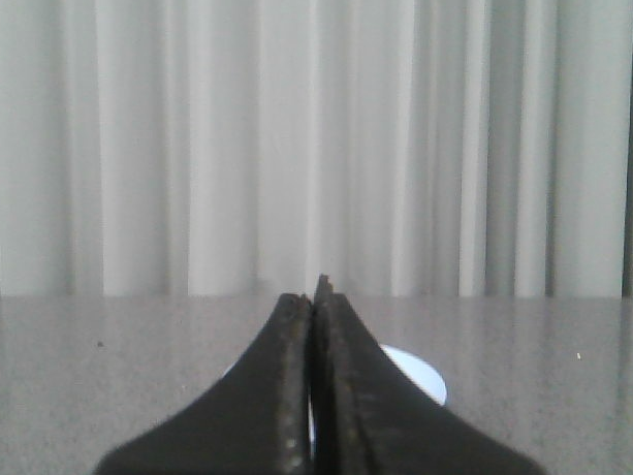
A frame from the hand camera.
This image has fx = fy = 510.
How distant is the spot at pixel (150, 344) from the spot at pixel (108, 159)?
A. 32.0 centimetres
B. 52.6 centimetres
A
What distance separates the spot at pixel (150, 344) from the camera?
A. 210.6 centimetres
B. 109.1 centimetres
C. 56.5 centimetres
C
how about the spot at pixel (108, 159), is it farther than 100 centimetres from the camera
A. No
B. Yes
A
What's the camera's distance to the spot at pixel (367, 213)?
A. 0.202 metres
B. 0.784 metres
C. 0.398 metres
B
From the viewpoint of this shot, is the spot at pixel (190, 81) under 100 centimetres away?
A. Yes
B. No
A
